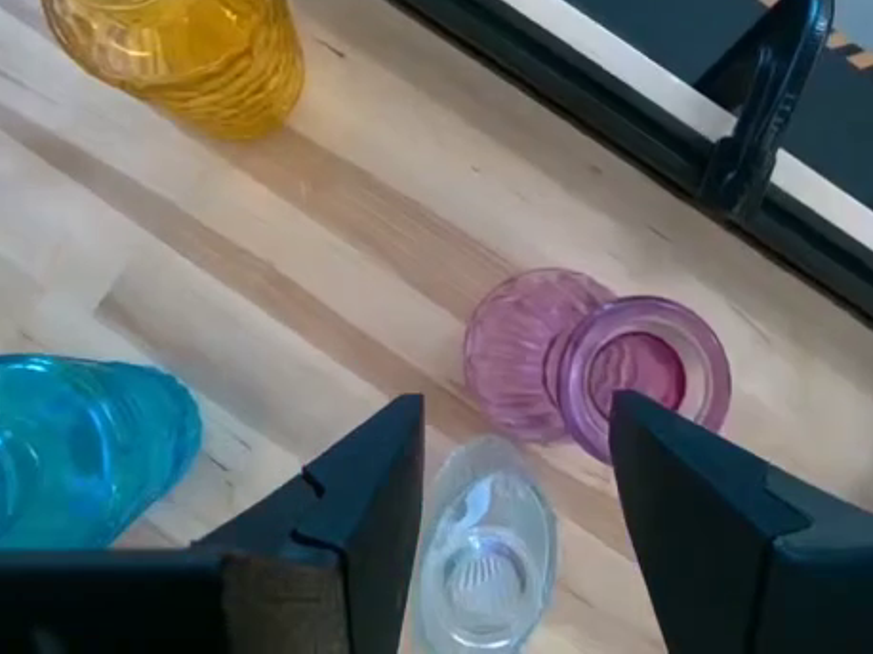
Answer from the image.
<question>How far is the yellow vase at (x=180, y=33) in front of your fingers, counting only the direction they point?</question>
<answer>10.5 cm</answer>
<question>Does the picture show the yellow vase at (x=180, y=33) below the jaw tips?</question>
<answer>no</answer>
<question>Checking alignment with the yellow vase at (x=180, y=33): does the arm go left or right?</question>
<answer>left</answer>
